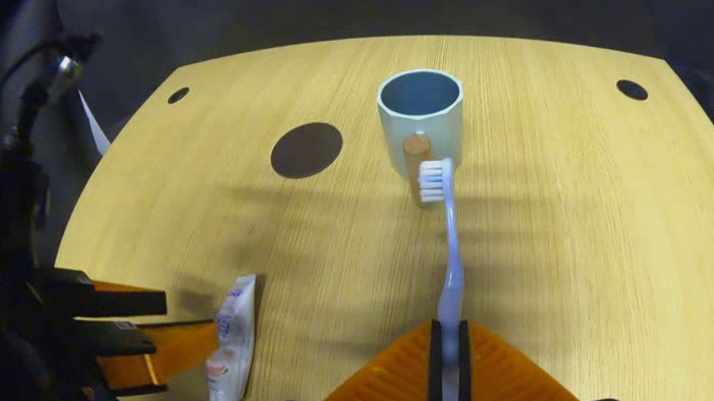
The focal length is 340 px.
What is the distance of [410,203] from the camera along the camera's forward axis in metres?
0.335

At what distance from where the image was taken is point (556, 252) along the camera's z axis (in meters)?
0.261

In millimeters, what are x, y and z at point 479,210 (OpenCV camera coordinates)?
(121, 12, 311)

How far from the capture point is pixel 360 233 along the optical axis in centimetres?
32.8

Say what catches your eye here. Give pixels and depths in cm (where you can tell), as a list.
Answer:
- toothpaste (230,343): 25.5 cm
- pale blue toothbrush (452,292): 14.6 cm
- cup (420,116)

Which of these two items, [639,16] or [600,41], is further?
[600,41]

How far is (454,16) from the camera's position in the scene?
0.455 metres

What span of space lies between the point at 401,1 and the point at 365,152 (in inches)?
12.45

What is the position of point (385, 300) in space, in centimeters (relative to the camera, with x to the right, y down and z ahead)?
(2.2, 10.1, 28.1)

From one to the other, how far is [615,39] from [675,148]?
0.849 ft

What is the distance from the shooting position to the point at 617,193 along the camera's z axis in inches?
10.81

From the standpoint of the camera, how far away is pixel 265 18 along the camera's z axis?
0.548 m

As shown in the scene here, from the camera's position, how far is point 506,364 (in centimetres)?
9.5

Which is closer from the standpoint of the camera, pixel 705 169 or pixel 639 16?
pixel 705 169

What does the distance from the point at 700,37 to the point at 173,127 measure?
3.250 feet

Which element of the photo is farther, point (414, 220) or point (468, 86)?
point (468, 86)

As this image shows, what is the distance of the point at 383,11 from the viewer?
1.584ft
